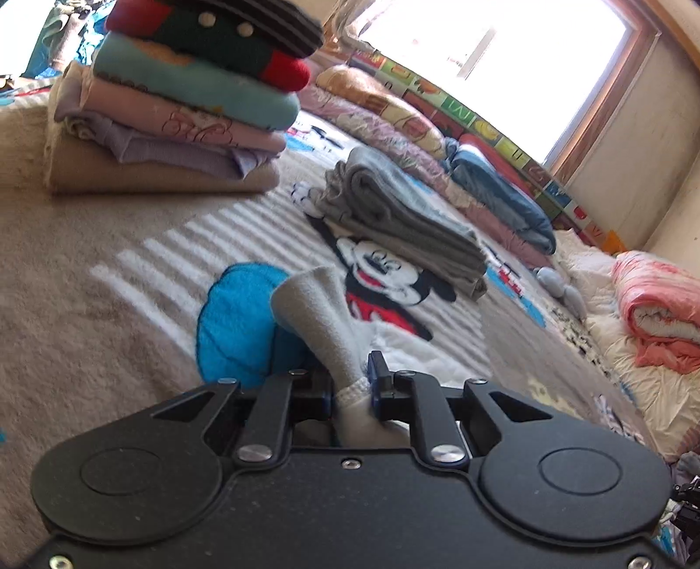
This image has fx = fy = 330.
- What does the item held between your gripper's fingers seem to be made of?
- Soft fabric
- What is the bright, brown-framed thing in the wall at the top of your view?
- A window
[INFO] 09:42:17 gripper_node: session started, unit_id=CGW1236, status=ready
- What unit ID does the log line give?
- The unit ID in the log line is CGW1236.
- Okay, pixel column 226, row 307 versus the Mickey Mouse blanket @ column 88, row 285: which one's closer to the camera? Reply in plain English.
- Between the Mickey Mouse blanket @ column 88, row 285 and pixel column 226, row 307, the nearer to the camera turns out to be the Mickey Mouse blanket @ column 88, row 285.
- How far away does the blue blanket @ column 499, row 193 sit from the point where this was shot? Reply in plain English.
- The camera depth at the blue blanket @ column 499, row 193 is 1.114 metres.
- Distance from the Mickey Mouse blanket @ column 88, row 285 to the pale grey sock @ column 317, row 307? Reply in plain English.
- The straight-line distance between the pale grey sock @ column 317, row 307 and the Mickey Mouse blanket @ column 88, row 285 is 0.125 metres.
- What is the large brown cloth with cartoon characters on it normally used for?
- Covering a bed and keeping warm
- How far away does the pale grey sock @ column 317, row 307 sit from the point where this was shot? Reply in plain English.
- From where the picture was taken, the pale grey sock @ column 317, row 307 is about 0.145 metres away.
